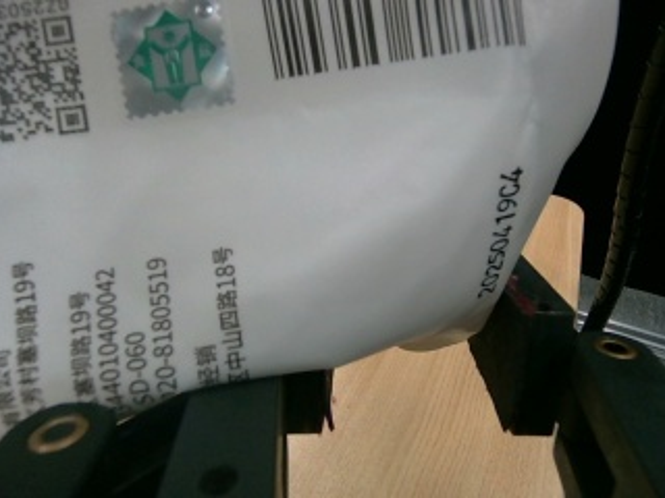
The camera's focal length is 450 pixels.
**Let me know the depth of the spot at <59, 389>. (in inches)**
2.4in

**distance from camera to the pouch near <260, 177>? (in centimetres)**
6.1cm

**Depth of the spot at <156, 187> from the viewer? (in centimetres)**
6.0cm

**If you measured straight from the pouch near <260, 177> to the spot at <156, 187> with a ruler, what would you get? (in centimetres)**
1.4cm

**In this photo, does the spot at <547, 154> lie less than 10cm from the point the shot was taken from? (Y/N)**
Y

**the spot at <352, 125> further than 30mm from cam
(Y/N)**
Y

